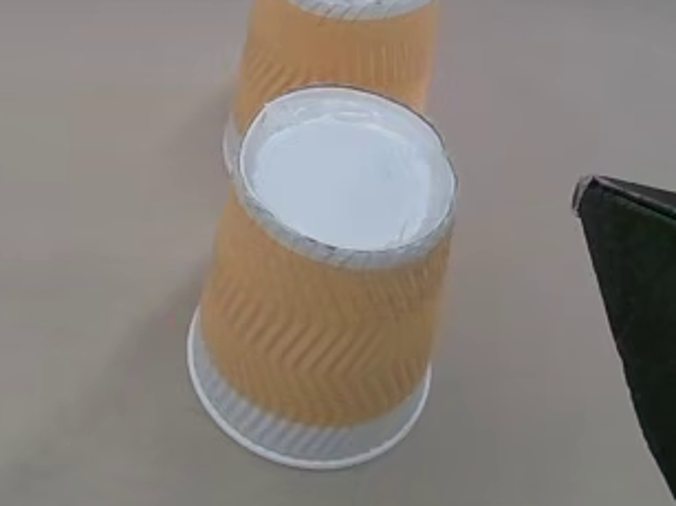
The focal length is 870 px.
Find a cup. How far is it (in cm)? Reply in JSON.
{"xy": [311, 335], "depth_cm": 19.5}
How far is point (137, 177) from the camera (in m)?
0.30
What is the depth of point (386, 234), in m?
0.18
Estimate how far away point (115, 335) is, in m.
0.26
